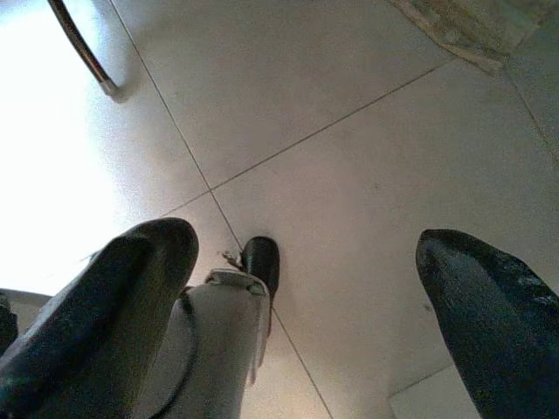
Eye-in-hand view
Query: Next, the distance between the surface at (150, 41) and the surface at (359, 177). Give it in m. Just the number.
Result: 0.437
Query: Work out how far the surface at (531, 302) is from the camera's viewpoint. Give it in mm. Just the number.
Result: 62
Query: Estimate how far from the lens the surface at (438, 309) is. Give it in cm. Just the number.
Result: 8.9
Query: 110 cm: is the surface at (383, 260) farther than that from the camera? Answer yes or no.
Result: No.
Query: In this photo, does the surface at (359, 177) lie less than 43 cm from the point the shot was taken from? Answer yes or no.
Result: No.
